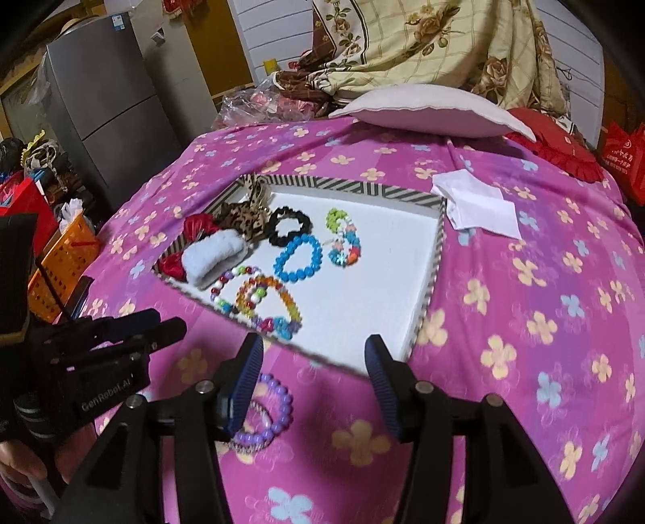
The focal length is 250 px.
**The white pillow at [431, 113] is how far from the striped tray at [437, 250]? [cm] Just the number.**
33.6

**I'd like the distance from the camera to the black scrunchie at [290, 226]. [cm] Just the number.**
33.4

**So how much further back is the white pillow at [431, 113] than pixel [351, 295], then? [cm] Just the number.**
11.0

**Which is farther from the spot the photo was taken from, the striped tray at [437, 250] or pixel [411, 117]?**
pixel [411, 117]

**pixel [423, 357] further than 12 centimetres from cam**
yes

